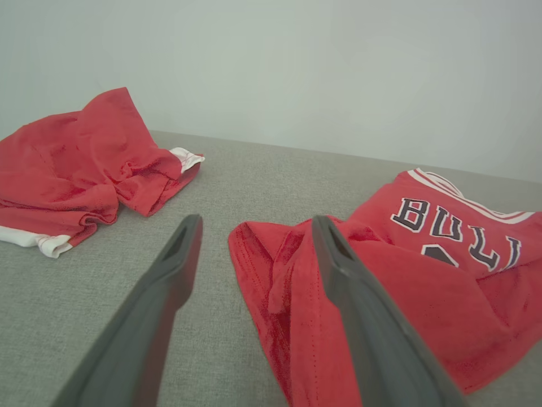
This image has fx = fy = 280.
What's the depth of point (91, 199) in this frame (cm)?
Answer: About 22.8 centimetres.
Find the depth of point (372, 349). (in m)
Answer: About 0.063 metres.
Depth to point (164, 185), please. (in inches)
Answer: About 11.5 inches.
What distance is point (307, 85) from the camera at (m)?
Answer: About 0.619 metres.
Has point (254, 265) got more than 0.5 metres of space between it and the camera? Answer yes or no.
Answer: No.
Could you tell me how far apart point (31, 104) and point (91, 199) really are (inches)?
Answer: About 23.5 inches.
